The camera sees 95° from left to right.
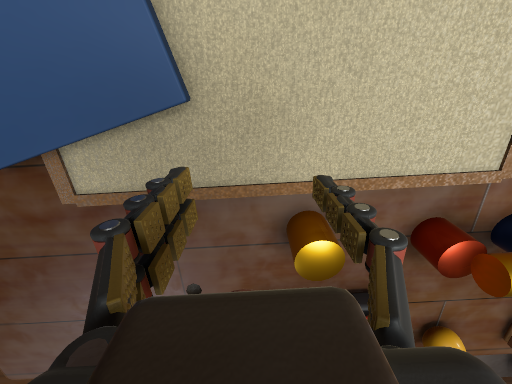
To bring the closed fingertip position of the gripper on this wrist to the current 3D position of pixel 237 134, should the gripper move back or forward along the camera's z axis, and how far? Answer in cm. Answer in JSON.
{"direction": "forward", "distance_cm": 10.9}

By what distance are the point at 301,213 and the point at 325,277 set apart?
87 mm

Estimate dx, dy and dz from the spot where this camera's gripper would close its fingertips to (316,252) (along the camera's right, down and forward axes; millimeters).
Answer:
(71, 64, 99)

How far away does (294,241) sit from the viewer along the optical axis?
0.292 metres

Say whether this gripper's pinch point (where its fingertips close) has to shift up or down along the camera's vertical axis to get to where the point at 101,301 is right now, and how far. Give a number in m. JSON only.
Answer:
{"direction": "down", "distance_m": 0.026}

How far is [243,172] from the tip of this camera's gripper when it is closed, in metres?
0.132

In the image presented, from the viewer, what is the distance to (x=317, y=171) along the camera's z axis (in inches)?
11.73

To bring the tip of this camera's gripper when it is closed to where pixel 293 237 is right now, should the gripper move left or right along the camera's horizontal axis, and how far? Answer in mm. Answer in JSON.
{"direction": "right", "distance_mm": 50}

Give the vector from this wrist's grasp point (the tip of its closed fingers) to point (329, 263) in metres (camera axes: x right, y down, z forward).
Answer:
(0.087, 0.079, 0.105)

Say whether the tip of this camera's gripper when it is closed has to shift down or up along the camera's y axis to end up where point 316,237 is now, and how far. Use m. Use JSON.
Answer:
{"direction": "down", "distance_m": 0.048}

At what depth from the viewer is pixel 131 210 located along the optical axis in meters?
0.115

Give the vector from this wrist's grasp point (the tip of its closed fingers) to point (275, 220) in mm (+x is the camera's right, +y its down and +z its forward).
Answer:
(30, 36, 167)

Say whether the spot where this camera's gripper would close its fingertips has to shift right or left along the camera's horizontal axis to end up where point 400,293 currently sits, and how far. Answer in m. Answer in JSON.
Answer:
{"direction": "right", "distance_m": 0.051}

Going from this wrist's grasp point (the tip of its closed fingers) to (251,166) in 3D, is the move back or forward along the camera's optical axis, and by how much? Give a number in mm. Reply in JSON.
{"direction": "forward", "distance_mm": 125}

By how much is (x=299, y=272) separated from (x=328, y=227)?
0.223 feet

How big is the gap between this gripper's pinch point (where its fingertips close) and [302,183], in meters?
0.145

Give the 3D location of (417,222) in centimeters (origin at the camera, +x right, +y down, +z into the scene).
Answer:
(23.4, 4.4, 34.2)

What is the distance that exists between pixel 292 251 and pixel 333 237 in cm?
5.2

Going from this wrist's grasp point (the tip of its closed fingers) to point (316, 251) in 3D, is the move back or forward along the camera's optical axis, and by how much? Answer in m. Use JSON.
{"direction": "forward", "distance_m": 0.099}

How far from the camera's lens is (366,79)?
10.08 inches
